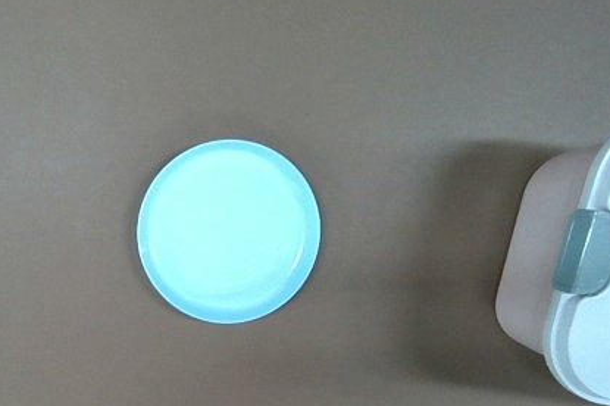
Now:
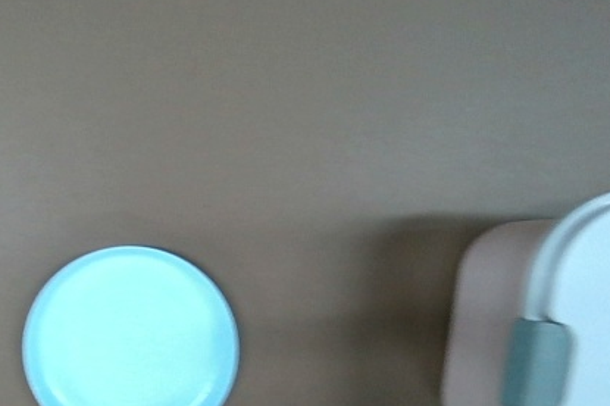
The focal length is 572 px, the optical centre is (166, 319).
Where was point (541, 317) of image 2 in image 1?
[599, 207]
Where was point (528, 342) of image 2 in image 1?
[584, 228]
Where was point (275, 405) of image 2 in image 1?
[345, 299]
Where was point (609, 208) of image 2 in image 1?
out of view
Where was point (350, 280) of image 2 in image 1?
[425, 192]
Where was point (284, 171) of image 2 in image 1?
[378, 89]
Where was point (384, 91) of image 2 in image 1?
[476, 24]
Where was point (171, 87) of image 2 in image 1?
[288, 5]
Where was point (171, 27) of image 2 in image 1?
out of view
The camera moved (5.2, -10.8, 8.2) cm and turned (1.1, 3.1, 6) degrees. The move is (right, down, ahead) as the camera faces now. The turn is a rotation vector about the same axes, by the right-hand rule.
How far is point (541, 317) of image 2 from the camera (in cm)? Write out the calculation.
Same point in image 1: (599, 207)
Lens distortion: too large to triangulate
Depth ≈ 36.5 cm
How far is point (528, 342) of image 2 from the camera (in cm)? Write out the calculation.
Same point in image 1: (584, 228)
Lens distortion: small
Without the rotation = (584, 228) rotated by (-1.1, -3.1, -6) degrees = (526, 202)
Shift in y = 202 − 342 = -140 px
Pixels from centre = 202 − 319 = -117 px
Depth = (focal length × move down − pixels from centre × move ahead) / shift = (572 × (-10.8) − (-117) × 8.2) / (-140) = (-6177.6 − (-959.4)) / (-140) = -5218.2 / (-140) = 37.3 cm
